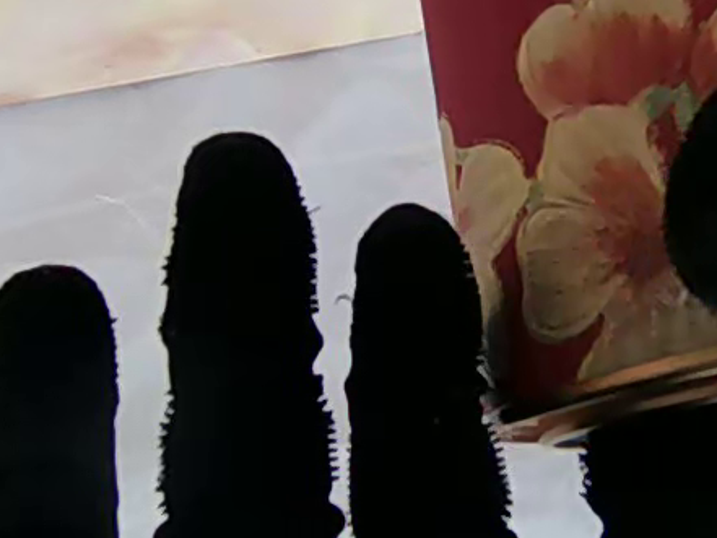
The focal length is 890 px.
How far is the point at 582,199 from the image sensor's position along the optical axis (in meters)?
0.104

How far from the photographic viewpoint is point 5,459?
0.328 ft

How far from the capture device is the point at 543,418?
0.345 feet

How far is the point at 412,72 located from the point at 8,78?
0.164 meters

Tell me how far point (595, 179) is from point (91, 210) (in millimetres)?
264

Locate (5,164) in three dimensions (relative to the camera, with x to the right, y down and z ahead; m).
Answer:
(-0.129, -0.038, 0.330)

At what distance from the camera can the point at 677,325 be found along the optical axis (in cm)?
9.7

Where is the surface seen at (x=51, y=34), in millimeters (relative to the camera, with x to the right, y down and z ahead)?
(-101, -78, 297)

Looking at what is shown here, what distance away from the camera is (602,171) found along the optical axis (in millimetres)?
104

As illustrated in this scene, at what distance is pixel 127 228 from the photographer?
13.26 inches

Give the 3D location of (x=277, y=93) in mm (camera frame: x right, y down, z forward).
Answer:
(-32, -72, 363)

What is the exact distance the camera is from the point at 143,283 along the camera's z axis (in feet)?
1.086

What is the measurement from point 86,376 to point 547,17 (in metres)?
0.072

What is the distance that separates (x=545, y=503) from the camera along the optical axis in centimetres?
36.6

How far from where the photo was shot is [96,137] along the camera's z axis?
0.342m
